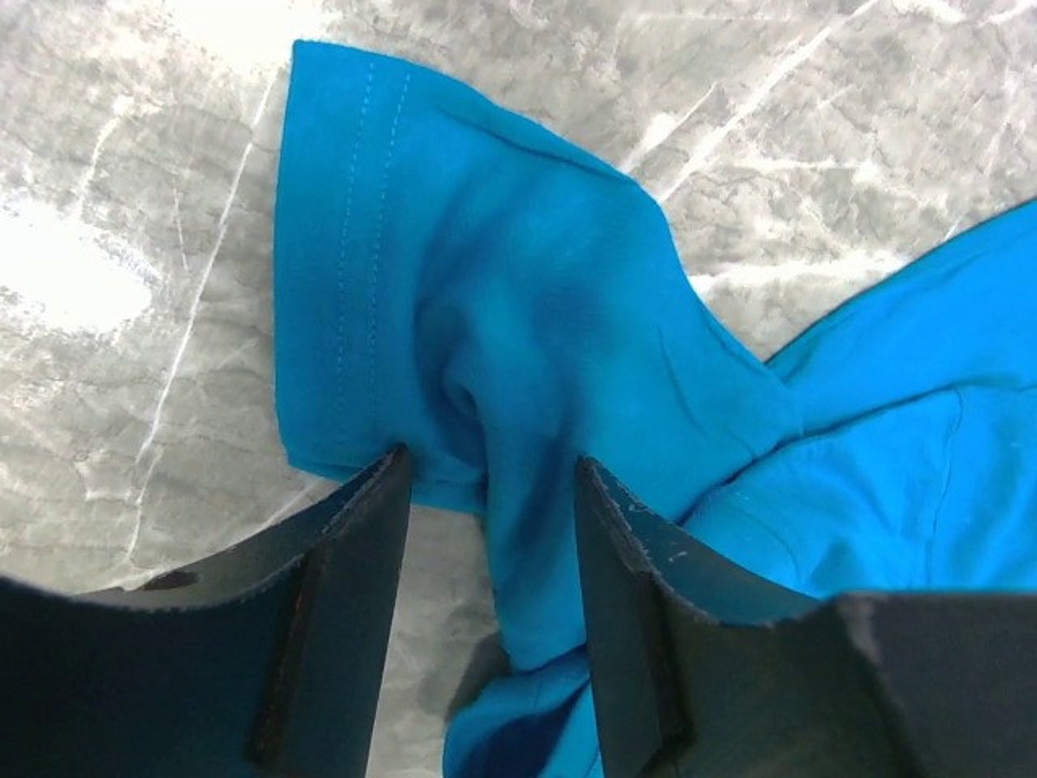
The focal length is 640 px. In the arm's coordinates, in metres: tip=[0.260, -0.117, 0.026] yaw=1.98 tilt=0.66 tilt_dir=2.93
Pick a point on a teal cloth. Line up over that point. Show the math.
Teal cloth: pixel (488, 308)
Where the gripper would land: (486, 462)
Gap right in the picture ~ 0.002 m
Gap up in the picture ~ 0.036 m
Picture right, in the arm's axes = (cos(yaw), sin(yaw)) = (cos(1.98), sin(1.98)) = (-0.398, 0.917)
Picture up, in the arm's axes = (-sin(yaw), cos(yaw)) = (-0.917, -0.398)
Move = gap right * picture right + gap up * picture up = 0.002 * (-0.398, 0.917) + 0.036 * (-0.917, -0.398) = (-0.034, -0.012) m
Target = tip + move = (0.260, -0.117) + (-0.034, -0.012) = (0.226, -0.129) m
Length of the move = sqrt((-0.034)**2 + (-0.012)**2) = 0.036 m
Lined up already (within 0.02 m)? 0.036 >= 0.02, so no
